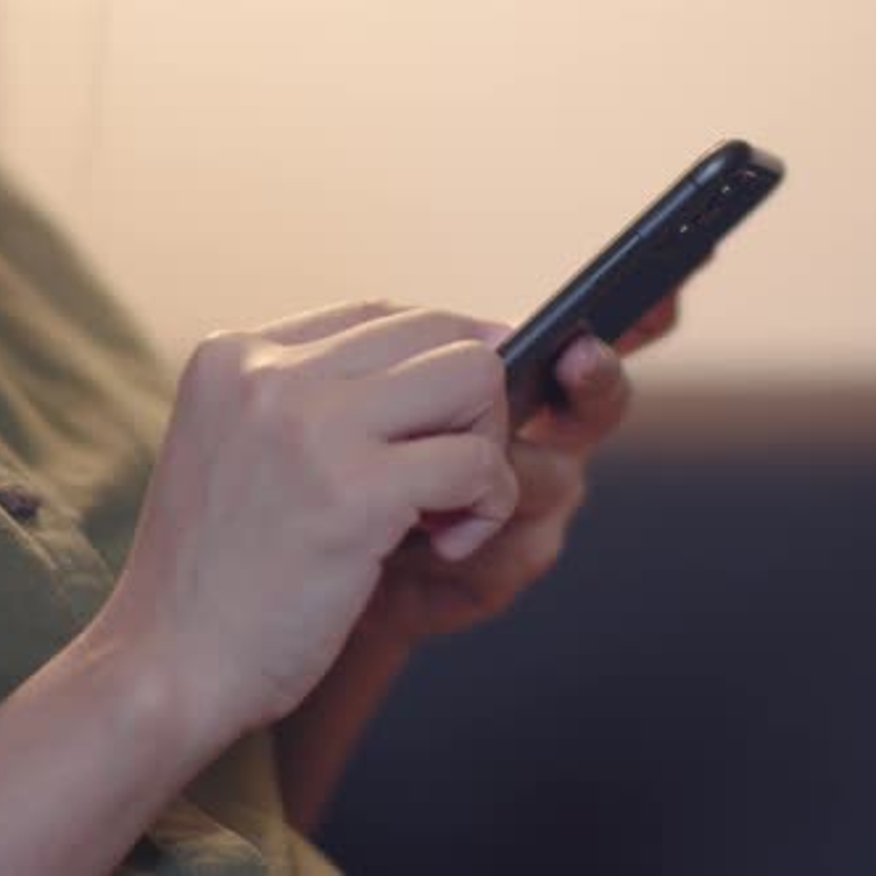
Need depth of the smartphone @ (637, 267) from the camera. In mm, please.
715 mm, roughly.
